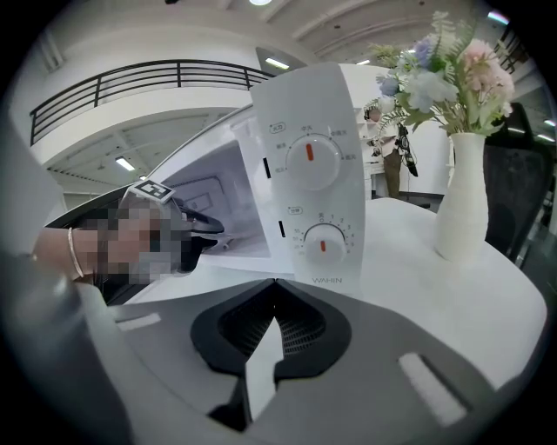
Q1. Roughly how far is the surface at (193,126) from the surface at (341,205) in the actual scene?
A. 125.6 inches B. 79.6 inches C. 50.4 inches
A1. A. 125.6 inches

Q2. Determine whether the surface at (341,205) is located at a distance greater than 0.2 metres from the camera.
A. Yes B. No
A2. B. No

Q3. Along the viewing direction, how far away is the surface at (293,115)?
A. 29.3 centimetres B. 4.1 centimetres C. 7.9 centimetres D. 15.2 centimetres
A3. C. 7.9 centimetres

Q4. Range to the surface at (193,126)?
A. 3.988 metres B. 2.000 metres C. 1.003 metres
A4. B. 2.000 metres

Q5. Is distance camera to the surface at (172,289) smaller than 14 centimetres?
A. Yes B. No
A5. B. No

